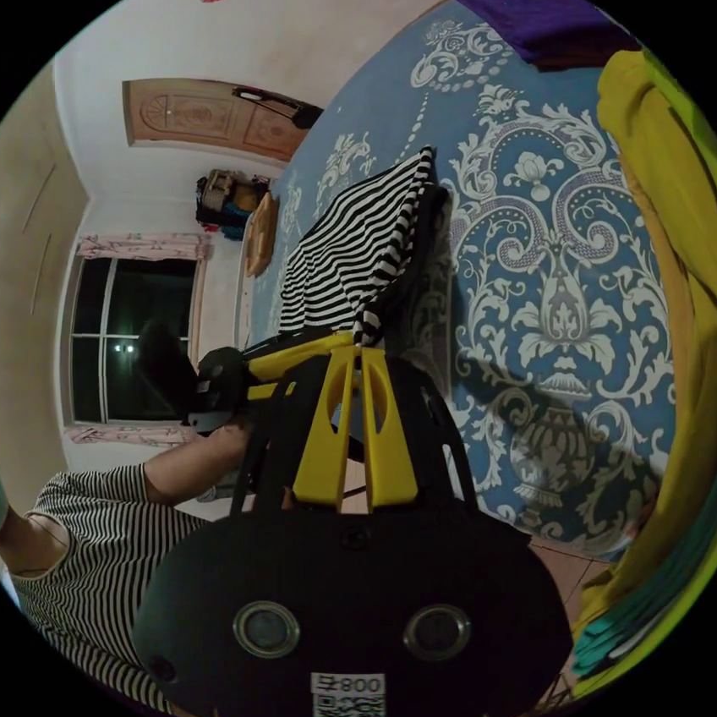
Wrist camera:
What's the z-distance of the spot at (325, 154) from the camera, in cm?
Maybe 59.4 centimeters.
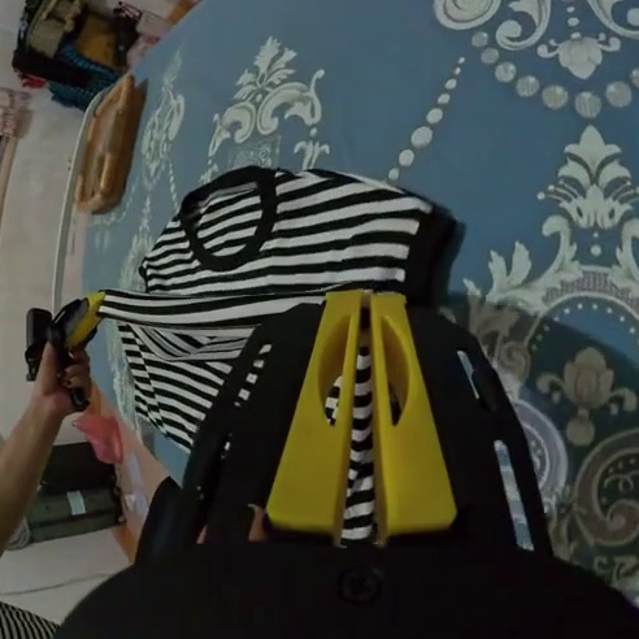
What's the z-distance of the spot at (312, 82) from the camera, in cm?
Maybe 41.3 centimeters.
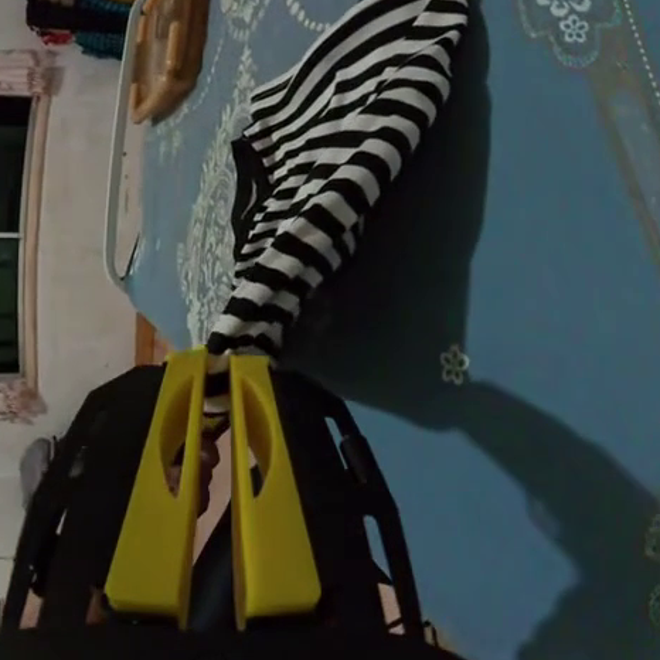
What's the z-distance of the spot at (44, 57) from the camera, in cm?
Maybe 243.7 centimeters.
